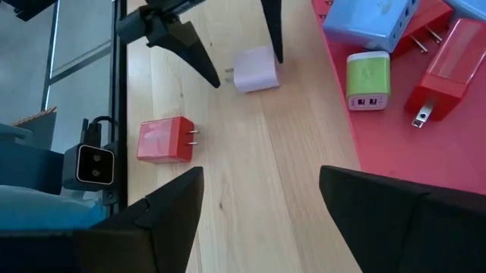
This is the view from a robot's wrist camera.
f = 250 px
I'd like the distance from the camera to the red block at pixel [165, 139]. (in millimetres) Answer: 264 mm
width of the red block at pixel [165, 139] (millimetres)? Answer: 61 mm
